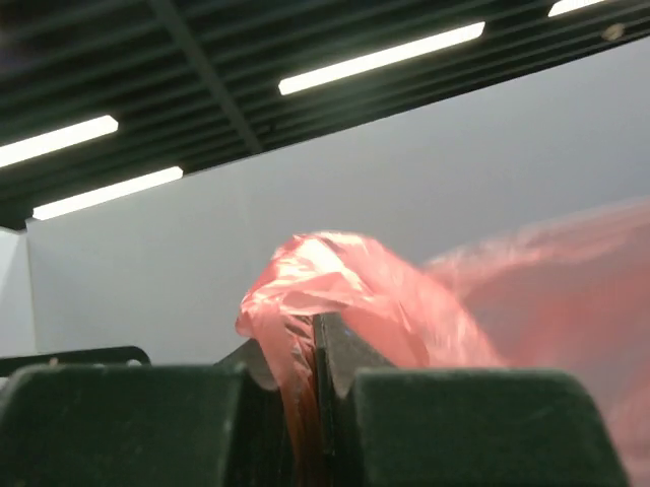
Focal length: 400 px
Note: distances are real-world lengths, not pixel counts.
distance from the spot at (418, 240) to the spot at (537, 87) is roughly 31.5 centimeters
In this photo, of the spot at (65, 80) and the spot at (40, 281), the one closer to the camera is the spot at (40, 281).
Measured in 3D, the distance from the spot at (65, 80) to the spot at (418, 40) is 159.9 centimeters.
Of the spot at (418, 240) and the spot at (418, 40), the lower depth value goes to the spot at (418, 240).
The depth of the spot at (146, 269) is 65.9 centimeters.
